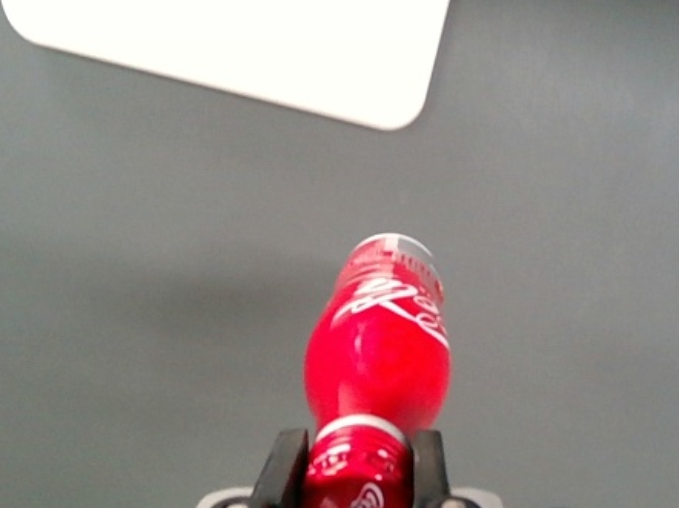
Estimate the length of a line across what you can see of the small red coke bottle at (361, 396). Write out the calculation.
Physical span: about 4.1 cm
Endpoints: (307, 395), (442, 399)
Apparent span = sqrt((442 - 307)^2 + (399 - 395)^2) = 135 px
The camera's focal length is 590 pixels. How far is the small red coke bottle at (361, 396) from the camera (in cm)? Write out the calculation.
Depth = focal length * physical span / apparent span = 590 * 4.1 / 135 = 17.9 cm
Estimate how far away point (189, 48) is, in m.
0.52
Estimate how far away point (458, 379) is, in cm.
58.7
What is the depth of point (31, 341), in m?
0.57
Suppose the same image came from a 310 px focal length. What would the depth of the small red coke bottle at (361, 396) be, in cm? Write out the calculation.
Depth = focal length * physical span / apparent span = 310 * 4.1 / 135 = 9.4 cm
